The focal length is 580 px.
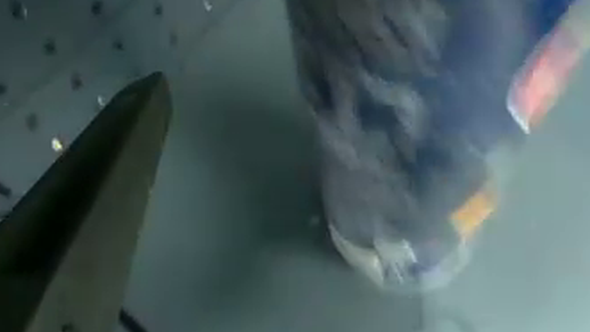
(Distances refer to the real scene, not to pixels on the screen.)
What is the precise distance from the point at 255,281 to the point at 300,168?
5.5cm

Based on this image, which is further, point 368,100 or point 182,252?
point 182,252

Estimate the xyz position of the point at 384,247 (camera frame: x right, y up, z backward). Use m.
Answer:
(0.029, -0.026, -0.191)

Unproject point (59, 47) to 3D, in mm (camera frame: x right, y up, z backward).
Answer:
(-100, 51, -259)

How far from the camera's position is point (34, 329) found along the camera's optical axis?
7.6 centimetres

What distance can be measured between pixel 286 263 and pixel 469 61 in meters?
0.172

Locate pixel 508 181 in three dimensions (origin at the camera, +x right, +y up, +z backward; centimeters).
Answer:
(9.8, -0.7, -26.0)

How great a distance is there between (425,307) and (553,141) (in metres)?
0.100

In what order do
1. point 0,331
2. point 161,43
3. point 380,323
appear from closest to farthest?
point 0,331, point 380,323, point 161,43

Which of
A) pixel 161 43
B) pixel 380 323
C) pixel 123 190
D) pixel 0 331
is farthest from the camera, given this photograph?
pixel 161 43

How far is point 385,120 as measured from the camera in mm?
119

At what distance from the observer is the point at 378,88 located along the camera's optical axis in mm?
110

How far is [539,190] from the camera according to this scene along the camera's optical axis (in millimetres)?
257

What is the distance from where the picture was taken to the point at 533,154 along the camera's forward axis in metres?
0.264

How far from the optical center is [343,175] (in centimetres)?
15.5

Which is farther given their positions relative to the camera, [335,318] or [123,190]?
[335,318]

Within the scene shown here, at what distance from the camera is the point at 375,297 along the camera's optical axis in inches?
9.73

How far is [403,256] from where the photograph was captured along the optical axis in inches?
7.76

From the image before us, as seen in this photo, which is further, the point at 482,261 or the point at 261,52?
the point at 261,52

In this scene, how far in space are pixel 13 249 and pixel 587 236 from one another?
232 millimetres

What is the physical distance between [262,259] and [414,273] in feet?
0.217

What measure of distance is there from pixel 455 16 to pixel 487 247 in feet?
0.594

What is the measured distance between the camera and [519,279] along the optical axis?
242 millimetres
